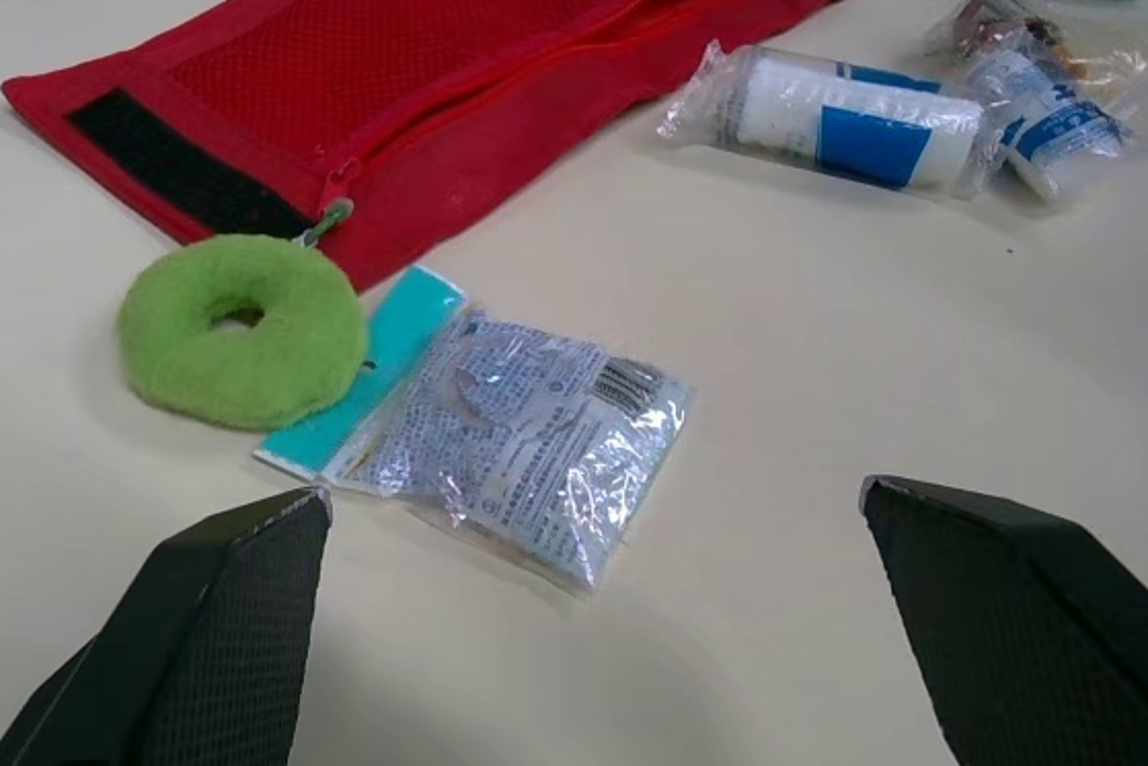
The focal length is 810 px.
Q: Tell me how long the blue label located at [879, 148] is, end to end. Answer in a sentence.
A: In the real world, the longest dimension of the blue label located at [879, 148] is about 1.3 inches.
Q: How wide is the blue label located at [879, 148] where the fingers would close on it? Answer in a sentence.
A: The real-world width of the blue label located at [879, 148] is close to 0.8 inches.
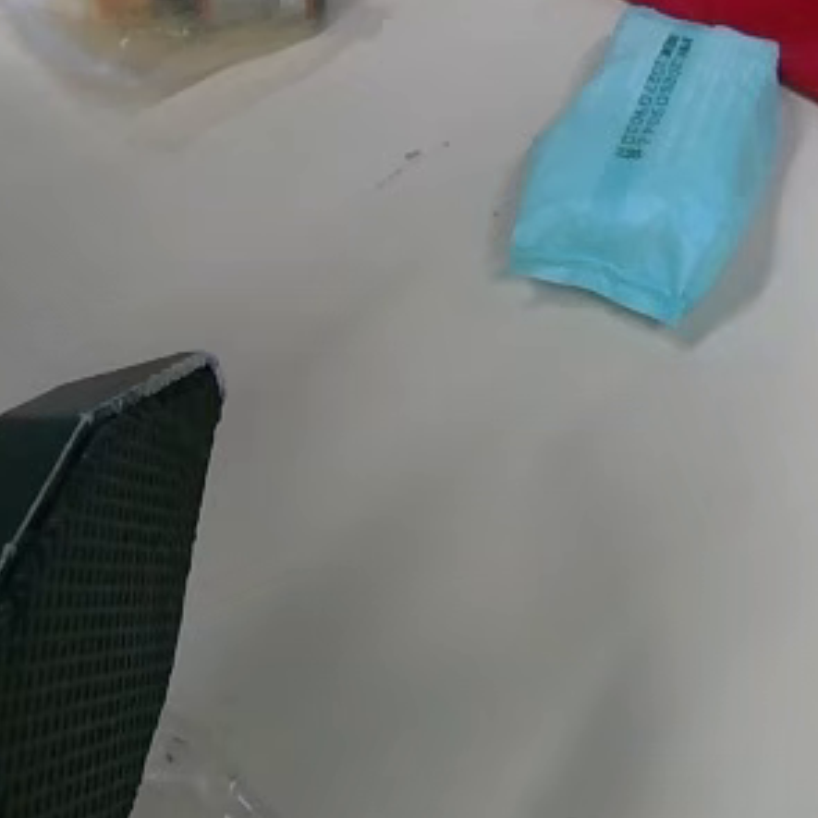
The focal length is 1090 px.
Q: How wide is the teal-topped packet located at [653, 170] where the fingers would close on it? Answer in a sentence.
A: The real-world width of the teal-topped packet located at [653, 170] is close to 2.0 inches.
